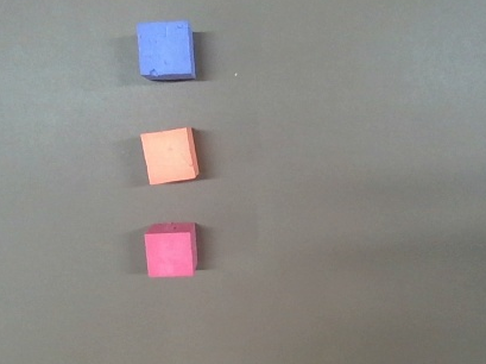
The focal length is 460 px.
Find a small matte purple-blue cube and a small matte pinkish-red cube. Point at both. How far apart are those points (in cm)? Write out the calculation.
Small matte purple-blue cube: pixel (166, 52), depth ≈ 54.0 cm
Small matte pinkish-red cube: pixel (169, 243), depth ≈ 59.6 cm
Gap in the image plane ≈ 22.4 cm
Depth gap = 59.6 - 54.0 = 5.6 cm
Distance = √(gap in the image plane² + depth gap²) = √(22.4² + 5.6²) = 23.1 cm
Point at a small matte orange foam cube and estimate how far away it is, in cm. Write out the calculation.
Position in the image: (169, 149)
Edges: (166, 131), (173, 180)
Size in pixels = √((173 - 166)² + (180 - 131)²) = 49 px
Actual size ≈ 6.1 cm
Distance = focal length · actual size / size in pixels = 460 · 6.1 / 49 = 57.3 cm
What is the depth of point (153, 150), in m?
0.566
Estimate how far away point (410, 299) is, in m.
0.684
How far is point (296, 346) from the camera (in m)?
0.698
